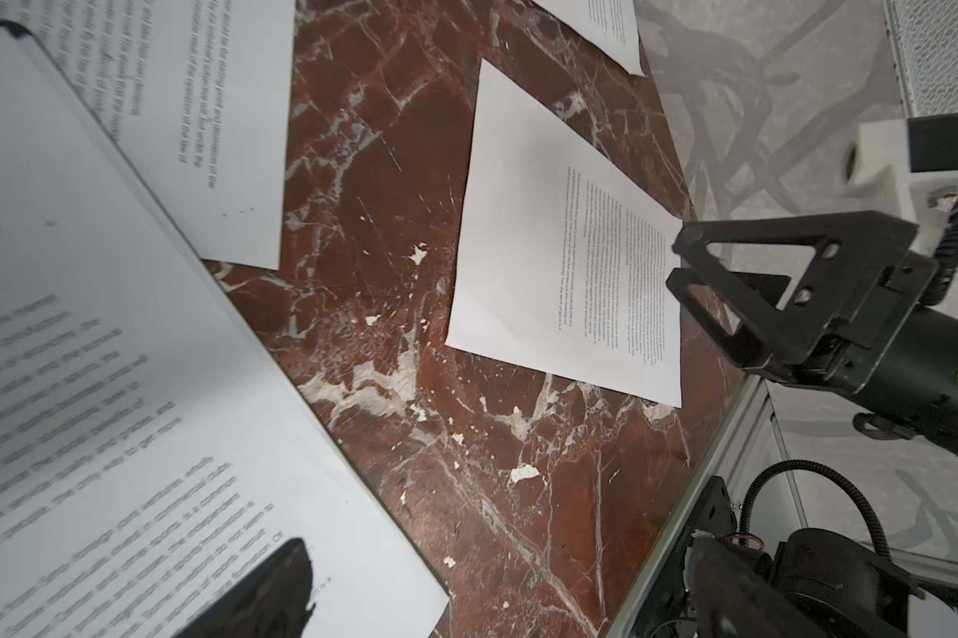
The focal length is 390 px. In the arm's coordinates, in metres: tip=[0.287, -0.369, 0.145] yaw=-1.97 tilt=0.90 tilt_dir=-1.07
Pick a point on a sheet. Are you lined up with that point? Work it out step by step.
Sheet: pixel (566, 305)
Where the gripper would land, going straight down: (338, 492)
Error right in the image: about 0.177 m
Error up in the image: about 0.121 m
Image right, in the arm's axes = (cos(yaw), sin(yaw)) = (cos(-1.97), sin(-1.97)) = (-0.389, -0.921)
Image up, in the arm's axes = (-sin(yaw), cos(yaw)) = (0.921, -0.389)
Move = error right * image right + error up * image up = 0.177 * (-0.389, -0.921) + 0.121 * (0.921, -0.389) = (0.043, -0.210) m
Goal = tip + move = (0.287, -0.369) + (0.043, -0.210) = (0.330, -0.579) m
Length of the move = sqrt(0.043^2 + (-0.210)^2) = 0.214 m
Lined up (within 0.02 m)? 0.214 >= 0.02, so no
